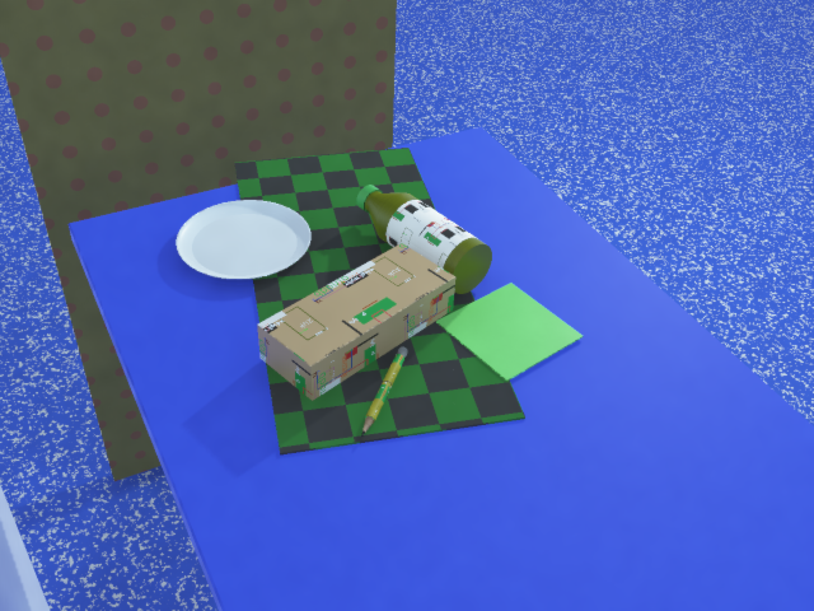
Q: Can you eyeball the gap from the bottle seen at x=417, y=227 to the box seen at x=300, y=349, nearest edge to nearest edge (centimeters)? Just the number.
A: 0.7
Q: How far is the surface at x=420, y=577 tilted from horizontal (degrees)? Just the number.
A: 0
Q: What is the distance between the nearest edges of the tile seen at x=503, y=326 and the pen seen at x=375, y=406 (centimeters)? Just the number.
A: 5.4
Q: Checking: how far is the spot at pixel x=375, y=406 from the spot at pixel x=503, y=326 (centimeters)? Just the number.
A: 17.9
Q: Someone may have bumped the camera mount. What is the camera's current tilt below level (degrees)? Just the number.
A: 40
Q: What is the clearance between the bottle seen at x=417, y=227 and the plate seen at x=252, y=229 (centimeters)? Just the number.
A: 6.2
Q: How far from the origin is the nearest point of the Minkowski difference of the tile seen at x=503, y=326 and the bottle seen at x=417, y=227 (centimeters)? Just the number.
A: 1.6
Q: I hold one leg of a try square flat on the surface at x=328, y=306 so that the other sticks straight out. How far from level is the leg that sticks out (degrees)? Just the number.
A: 90
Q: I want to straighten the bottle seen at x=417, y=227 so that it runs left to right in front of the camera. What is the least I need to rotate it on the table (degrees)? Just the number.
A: 49
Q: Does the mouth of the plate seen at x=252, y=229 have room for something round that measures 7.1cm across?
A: Yes.
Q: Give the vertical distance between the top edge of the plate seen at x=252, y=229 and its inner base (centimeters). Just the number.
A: 0.9
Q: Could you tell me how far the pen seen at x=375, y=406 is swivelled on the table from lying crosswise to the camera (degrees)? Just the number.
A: 72
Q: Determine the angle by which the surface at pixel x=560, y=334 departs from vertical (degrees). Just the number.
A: 90
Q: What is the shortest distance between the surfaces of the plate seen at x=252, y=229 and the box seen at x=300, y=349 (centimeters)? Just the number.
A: 8.4
